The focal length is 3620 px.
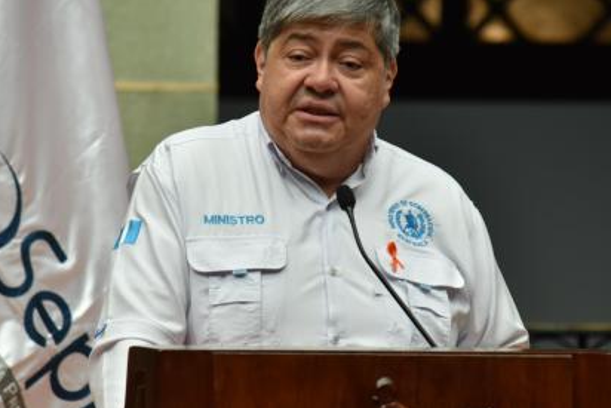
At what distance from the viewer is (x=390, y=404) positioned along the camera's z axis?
5569 millimetres

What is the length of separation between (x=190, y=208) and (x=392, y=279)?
41 centimetres

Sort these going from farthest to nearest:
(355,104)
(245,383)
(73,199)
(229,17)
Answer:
(229,17) → (73,199) → (355,104) → (245,383)

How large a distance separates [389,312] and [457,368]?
1.29 m

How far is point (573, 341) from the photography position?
44.3 feet

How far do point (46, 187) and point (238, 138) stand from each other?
1.61 meters

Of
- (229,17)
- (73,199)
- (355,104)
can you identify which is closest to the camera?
(355,104)

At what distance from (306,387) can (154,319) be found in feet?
3.74

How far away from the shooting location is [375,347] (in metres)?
6.20

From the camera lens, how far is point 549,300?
16075 mm

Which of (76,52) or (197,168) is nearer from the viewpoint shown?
(197,168)

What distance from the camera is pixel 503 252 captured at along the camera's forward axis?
16.1m

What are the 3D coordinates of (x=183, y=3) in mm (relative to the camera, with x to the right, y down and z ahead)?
(-331, -541, 9786)

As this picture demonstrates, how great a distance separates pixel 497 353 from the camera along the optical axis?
5.73m

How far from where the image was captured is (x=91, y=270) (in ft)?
28.7

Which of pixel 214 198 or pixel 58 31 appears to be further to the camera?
pixel 58 31

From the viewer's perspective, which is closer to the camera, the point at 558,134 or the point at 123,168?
the point at 123,168

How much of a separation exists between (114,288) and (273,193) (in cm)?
48

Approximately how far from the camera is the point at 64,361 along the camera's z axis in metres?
8.69

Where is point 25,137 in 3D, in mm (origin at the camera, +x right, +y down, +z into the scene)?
(-674, -161, 8729)

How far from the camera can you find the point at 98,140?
28.8ft

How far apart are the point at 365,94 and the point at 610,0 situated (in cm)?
907

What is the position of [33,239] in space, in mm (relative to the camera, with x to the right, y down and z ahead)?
(-655, 86, 8714)
